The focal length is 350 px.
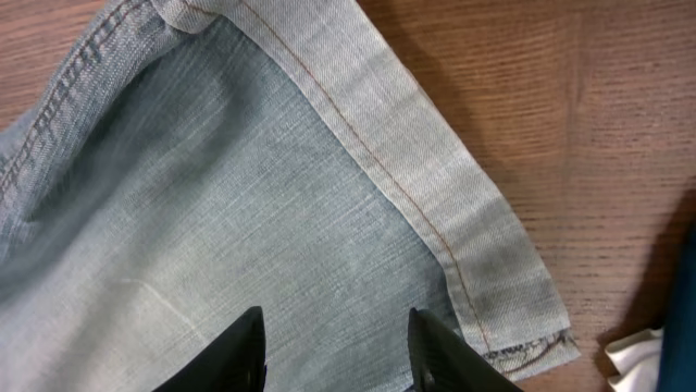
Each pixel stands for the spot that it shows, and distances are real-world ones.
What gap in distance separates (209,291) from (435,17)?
0.518 ft

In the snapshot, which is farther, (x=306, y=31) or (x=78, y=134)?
(x=78, y=134)

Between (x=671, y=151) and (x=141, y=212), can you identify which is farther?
(x=141, y=212)

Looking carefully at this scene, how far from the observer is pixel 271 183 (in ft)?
0.50

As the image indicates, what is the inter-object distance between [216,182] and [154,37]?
62 mm

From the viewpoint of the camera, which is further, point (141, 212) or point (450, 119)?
point (141, 212)

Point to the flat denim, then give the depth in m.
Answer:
(273, 196), 0.155 m

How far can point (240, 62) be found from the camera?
0.456 ft

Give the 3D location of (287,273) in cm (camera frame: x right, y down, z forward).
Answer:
(-2.6, 3.7, 16.3)

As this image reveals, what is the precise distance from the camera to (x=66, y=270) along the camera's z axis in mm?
190

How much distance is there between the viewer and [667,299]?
0.14 metres

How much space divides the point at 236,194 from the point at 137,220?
0.06 meters

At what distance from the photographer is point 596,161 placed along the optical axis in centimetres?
13.0

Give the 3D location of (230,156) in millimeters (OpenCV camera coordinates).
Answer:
(-50, -17, 154)

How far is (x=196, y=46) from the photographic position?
0.453ft

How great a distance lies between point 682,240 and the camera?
132 millimetres

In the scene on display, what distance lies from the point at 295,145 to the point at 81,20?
107 mm

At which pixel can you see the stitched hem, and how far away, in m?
[435,230], 0.141 m

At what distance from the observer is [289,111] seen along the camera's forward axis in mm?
142
